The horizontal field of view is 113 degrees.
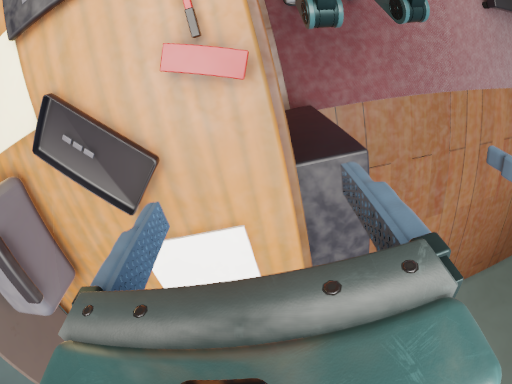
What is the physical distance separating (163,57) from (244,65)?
123 mm

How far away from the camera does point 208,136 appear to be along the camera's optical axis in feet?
1.414

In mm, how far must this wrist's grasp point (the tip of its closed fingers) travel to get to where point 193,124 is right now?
310

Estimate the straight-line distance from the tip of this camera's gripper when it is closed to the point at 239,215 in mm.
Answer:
357

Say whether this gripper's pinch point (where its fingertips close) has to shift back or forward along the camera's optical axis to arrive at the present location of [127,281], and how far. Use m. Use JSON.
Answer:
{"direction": "back", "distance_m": 0.051}

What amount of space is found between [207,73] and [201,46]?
0.139ft

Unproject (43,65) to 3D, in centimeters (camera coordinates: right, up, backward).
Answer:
(-41.7, 24.8, -34.5)

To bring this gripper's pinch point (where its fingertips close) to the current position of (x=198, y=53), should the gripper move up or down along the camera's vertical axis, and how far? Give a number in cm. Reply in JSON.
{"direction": "up", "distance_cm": 20.5}

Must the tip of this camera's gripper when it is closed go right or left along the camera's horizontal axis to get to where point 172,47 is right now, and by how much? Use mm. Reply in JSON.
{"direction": "left", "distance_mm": 119}

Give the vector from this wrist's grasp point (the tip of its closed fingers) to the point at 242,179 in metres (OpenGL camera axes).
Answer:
(-0.021, 0.026, -0.317)

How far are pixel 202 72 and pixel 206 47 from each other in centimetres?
3.8

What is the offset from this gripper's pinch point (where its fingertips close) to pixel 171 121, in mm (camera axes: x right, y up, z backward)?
(-141, 123, -264)

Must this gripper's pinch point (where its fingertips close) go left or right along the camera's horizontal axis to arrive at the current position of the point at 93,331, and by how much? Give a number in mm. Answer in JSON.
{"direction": "left", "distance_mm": 42}

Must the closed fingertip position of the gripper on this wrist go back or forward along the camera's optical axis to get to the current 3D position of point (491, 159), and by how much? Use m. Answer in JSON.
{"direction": "forward", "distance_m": 0.043}

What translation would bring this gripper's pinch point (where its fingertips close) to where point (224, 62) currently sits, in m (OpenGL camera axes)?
(-0.042, 0.191, -0.190)

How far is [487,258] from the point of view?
1672 mm

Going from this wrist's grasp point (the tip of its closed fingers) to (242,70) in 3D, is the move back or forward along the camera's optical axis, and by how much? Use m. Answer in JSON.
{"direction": "forward", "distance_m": 0.196}

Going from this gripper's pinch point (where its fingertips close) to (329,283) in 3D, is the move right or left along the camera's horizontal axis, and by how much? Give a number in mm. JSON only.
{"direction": "right", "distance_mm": 21}

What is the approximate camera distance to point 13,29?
275 millimetres

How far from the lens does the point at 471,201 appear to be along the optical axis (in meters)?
1.373
